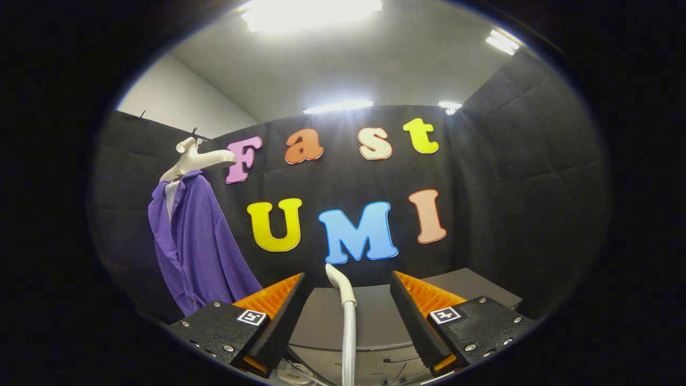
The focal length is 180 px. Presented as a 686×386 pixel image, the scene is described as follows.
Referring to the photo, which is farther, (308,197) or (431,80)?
(431,80)

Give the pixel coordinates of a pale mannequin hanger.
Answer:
(193, 158)

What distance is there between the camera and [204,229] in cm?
26.9

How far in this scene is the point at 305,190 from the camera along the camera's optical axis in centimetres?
87.4

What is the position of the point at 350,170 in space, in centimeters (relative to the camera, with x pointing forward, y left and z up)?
(87.4, -0.8, 16.9)

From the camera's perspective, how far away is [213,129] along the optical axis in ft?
5.290

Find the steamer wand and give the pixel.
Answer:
(347,311)

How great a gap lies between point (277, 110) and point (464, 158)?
10.248 ft

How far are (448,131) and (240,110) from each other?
3.117 meters

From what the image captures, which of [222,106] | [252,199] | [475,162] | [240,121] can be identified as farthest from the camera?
[240,121]

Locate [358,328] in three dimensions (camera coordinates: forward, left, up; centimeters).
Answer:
(28.1, -2.1, -31.8)

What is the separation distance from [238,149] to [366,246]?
3.305 ft

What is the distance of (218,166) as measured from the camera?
331mm

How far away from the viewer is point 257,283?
1.092ft

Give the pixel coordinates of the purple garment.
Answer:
(198,247)

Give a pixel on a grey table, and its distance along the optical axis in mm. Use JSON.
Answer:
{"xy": [461, 287], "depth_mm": 354}

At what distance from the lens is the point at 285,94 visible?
7.215ft

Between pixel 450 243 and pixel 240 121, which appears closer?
pixel 450 243

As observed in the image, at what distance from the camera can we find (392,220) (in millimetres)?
807

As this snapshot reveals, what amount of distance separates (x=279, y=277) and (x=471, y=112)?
1409 mm

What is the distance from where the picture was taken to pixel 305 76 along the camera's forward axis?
72.88 inches
